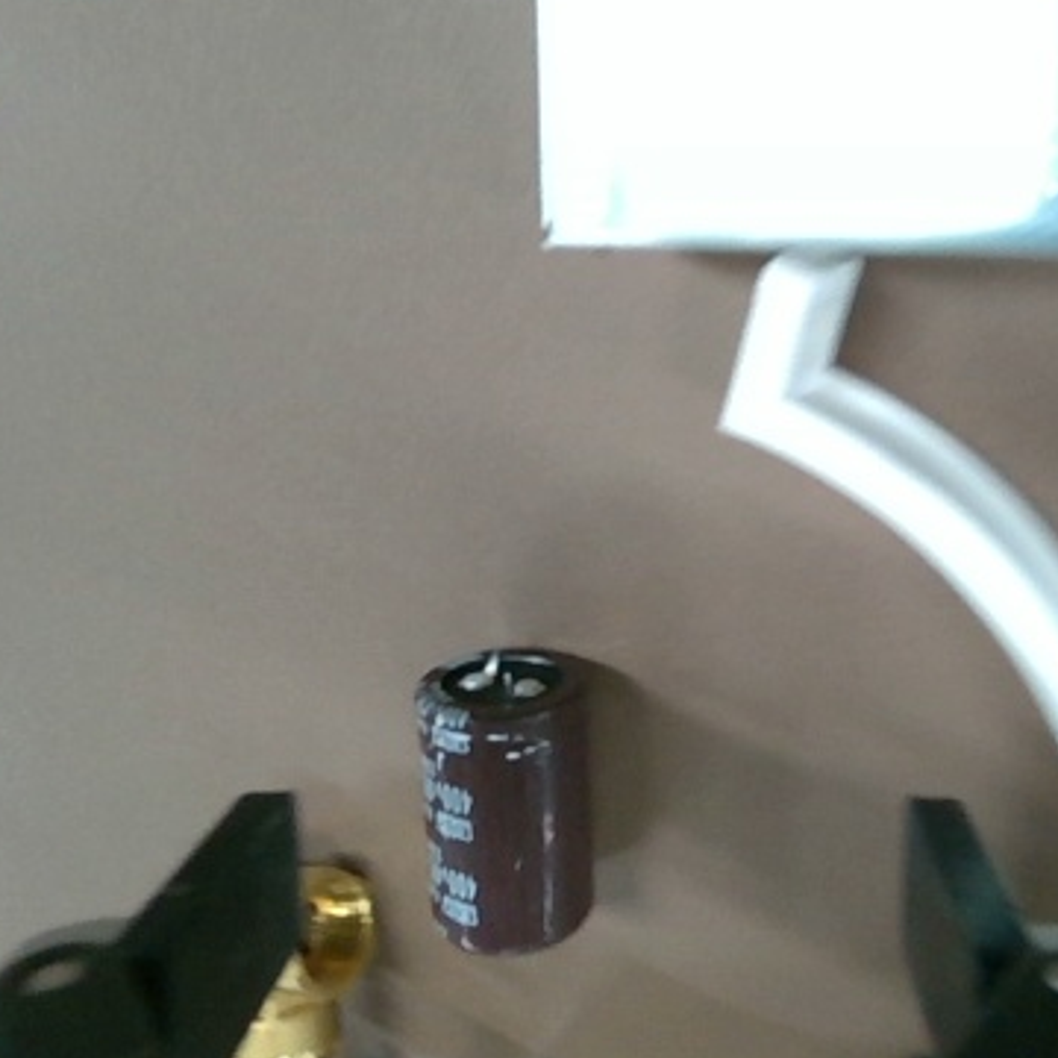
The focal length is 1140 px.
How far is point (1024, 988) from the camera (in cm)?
10.6
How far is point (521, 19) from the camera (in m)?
0.186
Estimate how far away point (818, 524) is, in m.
0.185
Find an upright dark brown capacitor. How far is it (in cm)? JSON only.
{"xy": [506, 800], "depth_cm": 18.2}
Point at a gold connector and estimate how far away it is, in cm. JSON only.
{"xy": [312, 1015], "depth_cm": 22.7}
